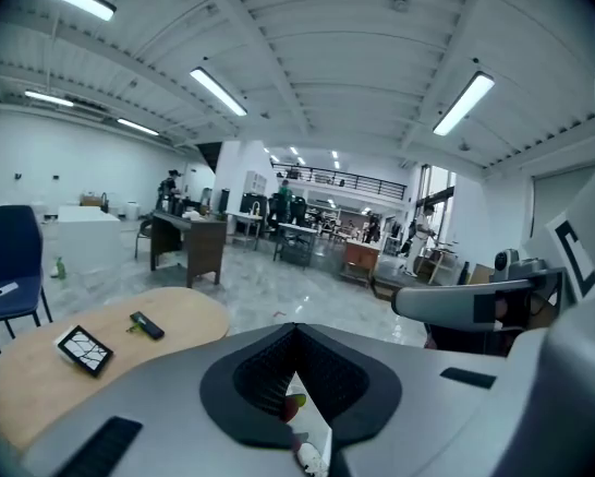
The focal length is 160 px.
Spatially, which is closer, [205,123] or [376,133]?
[376,133]

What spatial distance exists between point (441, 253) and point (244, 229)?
4.389 m

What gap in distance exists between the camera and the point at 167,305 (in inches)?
24.67

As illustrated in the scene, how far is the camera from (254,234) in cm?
389.8

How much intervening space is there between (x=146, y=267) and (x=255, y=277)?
58.65 inches

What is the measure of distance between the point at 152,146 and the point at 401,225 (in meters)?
7.351

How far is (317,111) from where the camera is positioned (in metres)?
2.491

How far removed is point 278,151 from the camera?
4.280m

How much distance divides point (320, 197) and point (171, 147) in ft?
16.150

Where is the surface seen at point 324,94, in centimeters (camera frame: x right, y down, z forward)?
(41.2, -216.4, 200.6)

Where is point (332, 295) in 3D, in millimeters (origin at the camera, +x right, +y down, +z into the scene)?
(508, 809, 2251)

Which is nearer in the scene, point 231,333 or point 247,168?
point 231,333

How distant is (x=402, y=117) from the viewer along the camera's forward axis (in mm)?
1960

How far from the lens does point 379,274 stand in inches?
114.71

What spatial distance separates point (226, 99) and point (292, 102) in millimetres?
1029

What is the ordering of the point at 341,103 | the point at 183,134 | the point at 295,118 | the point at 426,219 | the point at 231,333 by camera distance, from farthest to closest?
the point at 183,134
the point at 426,219
the point at 295,118
the point at 341,103
the point at 231,333

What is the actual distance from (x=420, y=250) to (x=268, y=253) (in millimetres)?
3370

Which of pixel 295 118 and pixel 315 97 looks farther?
pixel 295 118

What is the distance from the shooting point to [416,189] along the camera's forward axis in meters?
3.575

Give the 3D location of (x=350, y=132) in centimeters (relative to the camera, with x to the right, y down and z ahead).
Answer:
(104.5, -208.3, 285.3)

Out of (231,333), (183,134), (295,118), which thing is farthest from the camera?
(183,134)

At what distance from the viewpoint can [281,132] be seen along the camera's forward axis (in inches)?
126.92

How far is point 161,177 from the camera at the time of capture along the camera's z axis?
4092mm
